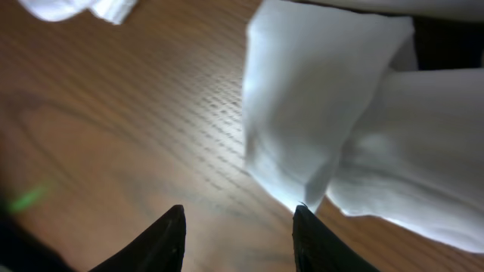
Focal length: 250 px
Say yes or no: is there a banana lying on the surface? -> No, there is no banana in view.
What is the remaining forward travel for the fingers to reach the small green glow at (27, 198)? In metres, please. -> 0.112 meters
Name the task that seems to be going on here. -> Picking up or folding cloth
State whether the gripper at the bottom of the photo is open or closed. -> The gripper is open, with a gap between its two dark fingers.
By how much, and which way, is the small green glow at (27, 198) off to the side of the gripper? In metres, please. -> left by 0.203 meters
